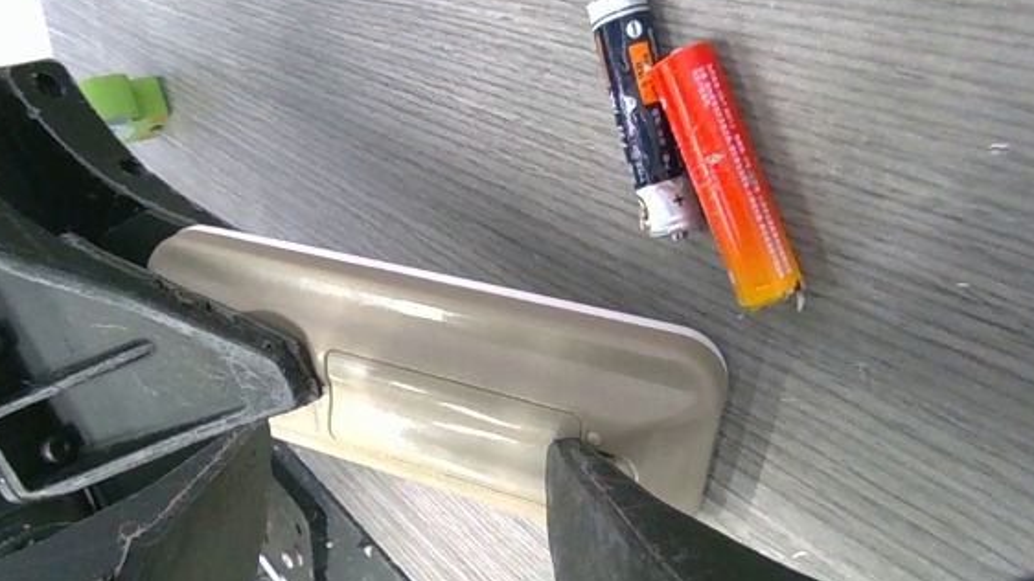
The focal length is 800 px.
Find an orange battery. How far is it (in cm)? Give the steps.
Pixel: (690, 81)
Opposite edges: (677, 50), (775, 302)
Size in pixels = √((775 − 677)² + (302 − 50)²) = 270 px
True size ≈ 4.3 cm
Distance from the camera = focal length × true size ÷ size in pixels = 800 × 4.3 ÷ 270 = 12.7 cm
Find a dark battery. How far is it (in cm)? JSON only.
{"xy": [620, 11], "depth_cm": 13.2}
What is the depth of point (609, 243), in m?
0.16
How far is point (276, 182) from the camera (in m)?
0.28
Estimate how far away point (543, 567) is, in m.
0.22
